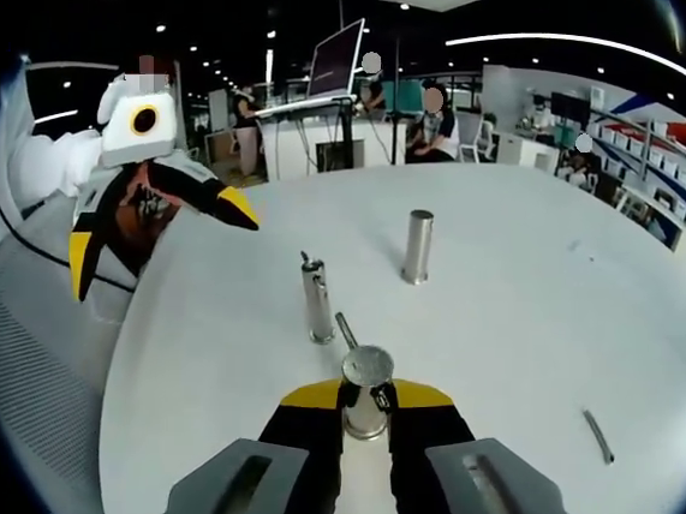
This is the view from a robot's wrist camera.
Depth of the held pin at (367, 370) from the viewer in millimeters? 87 mm
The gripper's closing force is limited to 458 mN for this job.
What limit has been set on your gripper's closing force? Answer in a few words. 458 mN
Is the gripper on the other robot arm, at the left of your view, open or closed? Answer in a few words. It is open.
Any idea how far the spot at pixel (334, 346) is from the held pin at (367, 370) in millimeters? 89 mm
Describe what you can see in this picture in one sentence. A gripper with black and yellow fingers is at a white table with shiny metal cylinders and thin metal pins on it, while another robot gripper is at the left and people are in the office-like room behind.
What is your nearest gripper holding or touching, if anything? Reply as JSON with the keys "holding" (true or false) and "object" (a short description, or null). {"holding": true, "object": "silver metal cylinder"}
